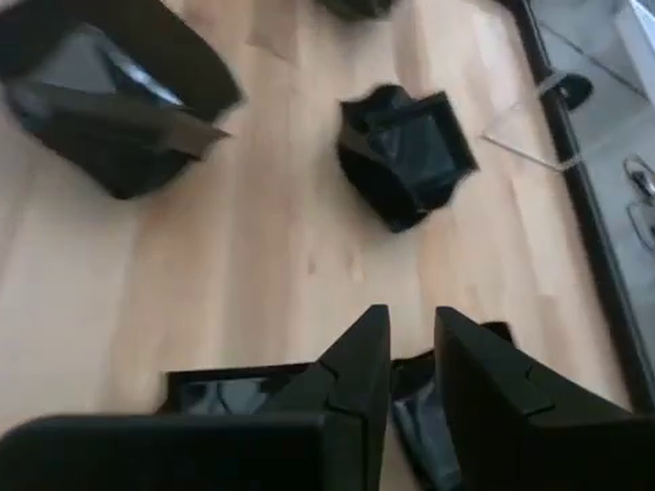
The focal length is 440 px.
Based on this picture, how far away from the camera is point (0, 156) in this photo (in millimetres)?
207

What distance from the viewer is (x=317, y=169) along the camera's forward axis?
0.972ft

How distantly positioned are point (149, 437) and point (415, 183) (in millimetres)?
277

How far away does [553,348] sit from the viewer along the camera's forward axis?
34.3 centimetres

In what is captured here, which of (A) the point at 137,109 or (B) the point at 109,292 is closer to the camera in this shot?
(A) the point at 137,109

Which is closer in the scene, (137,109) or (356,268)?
(137,109)

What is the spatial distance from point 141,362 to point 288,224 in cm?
10.8

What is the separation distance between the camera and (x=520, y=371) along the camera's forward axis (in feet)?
0.23

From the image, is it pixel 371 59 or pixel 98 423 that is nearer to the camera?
pixel 98 423

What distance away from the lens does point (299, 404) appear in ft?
0.20

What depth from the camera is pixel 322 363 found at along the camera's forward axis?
7.5 centimetres

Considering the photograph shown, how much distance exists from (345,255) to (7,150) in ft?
0.57

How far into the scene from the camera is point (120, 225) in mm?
219

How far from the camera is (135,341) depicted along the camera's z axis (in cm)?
20.3

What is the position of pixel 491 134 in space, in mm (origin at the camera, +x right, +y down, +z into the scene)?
(164, -111, 428)

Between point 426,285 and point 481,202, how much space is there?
0.380 feet

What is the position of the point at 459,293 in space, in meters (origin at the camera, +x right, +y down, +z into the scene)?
(0.096, 0.035, 0.314)
